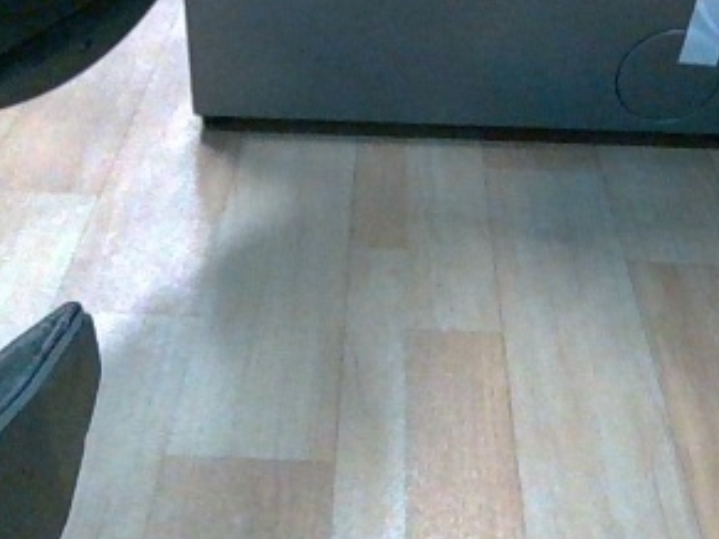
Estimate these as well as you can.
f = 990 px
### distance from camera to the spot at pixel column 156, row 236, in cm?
approximately 97.7 centimeters

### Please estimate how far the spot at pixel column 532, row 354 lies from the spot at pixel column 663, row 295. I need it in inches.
approximately 6.3 inches

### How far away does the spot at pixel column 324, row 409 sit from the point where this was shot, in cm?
approximately 82.3 centimeters

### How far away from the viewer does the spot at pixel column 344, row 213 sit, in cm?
approximately 101.8 centimeters

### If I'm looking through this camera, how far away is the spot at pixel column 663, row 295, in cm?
approximately 94.2 centimeters

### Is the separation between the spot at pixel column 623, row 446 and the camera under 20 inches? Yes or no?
no

